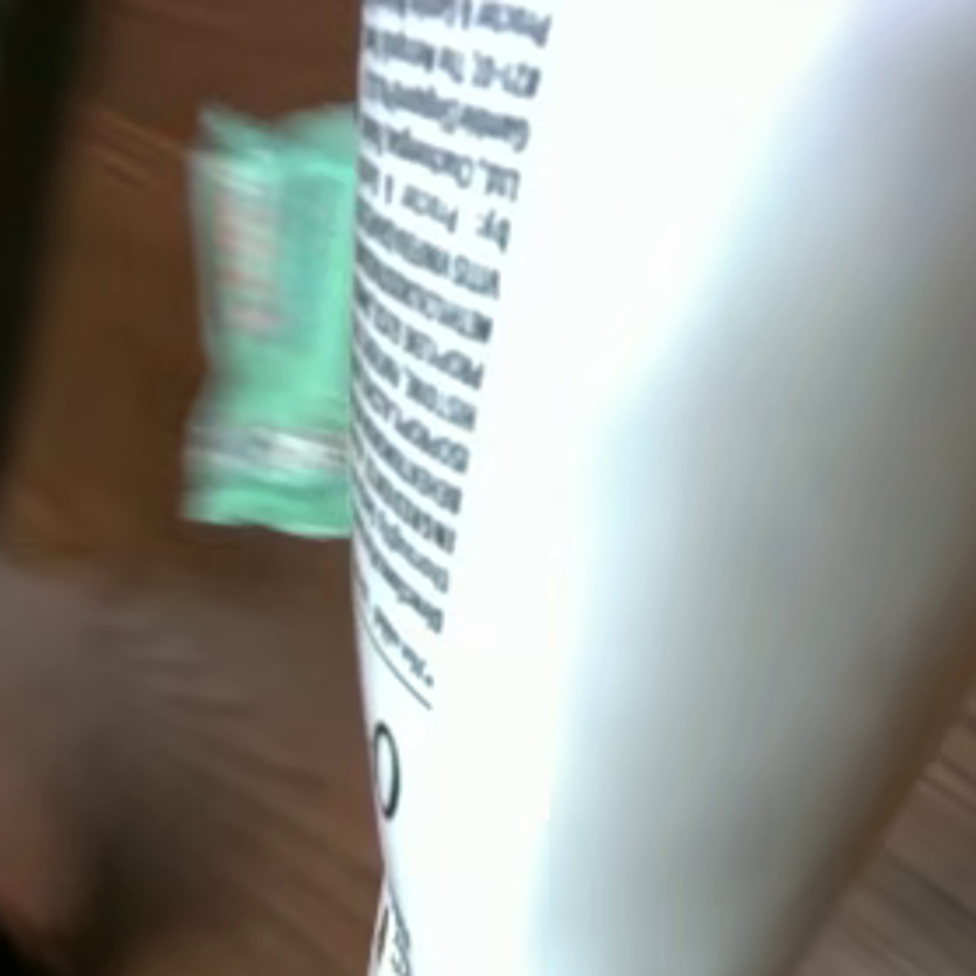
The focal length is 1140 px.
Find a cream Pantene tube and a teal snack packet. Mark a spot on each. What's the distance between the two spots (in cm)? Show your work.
Cream Pantene tube: at (785, 225), depth ≈ 5.6 cm
Teal snack packet: at (274, 169), depth ≈ 31.4 cm
Offset in the image plane ≈ 13.3 cm
Depth offset = 31.4 − 5.6 = 25.8 cm
Distance = √(offset in the image plane² + depth offset²) = √(13.3² + 25.8²) = 29.0 cm
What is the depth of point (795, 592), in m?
0.061
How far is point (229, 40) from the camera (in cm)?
37.8
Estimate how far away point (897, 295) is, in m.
0.057
